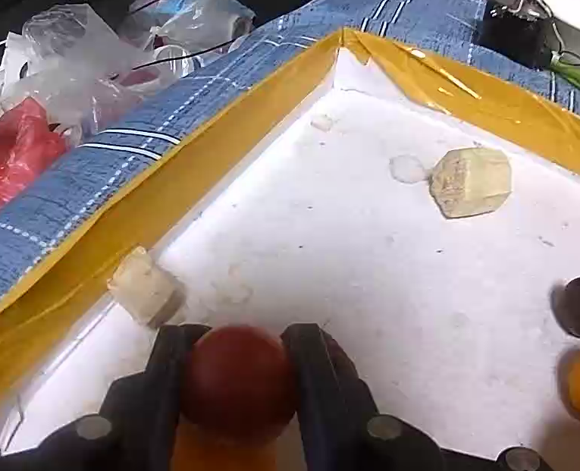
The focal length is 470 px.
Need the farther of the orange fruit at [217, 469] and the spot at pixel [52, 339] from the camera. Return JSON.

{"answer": "spot at pixel [52, 339]"}

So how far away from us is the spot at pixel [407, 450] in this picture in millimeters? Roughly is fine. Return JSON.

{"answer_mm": 74}

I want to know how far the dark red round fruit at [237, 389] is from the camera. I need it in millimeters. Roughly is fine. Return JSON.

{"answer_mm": 97}

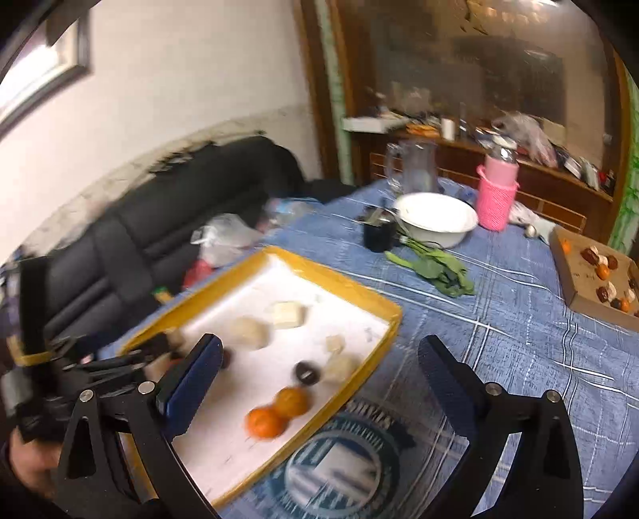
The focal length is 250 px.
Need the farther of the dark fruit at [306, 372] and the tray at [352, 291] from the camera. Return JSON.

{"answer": "tray"}

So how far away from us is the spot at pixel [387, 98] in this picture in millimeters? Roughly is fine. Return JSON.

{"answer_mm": 993}

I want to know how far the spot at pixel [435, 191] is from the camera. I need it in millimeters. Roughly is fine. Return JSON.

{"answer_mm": 451}

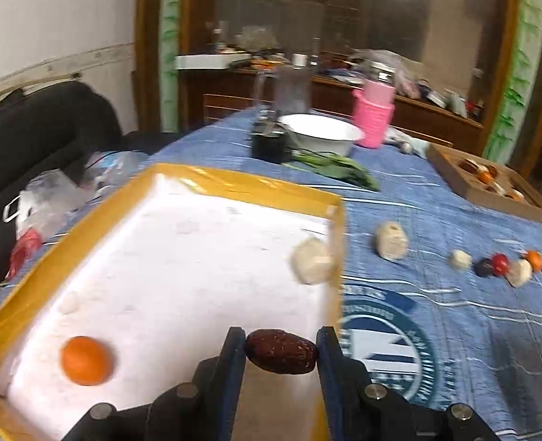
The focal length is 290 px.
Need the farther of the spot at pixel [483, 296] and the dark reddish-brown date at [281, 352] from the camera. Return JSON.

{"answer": "spot at pixel [483, 296]"}

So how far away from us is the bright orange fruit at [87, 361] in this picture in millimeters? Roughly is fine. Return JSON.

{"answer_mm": 138}

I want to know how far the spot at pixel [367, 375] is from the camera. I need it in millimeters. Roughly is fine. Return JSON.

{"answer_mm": 81}

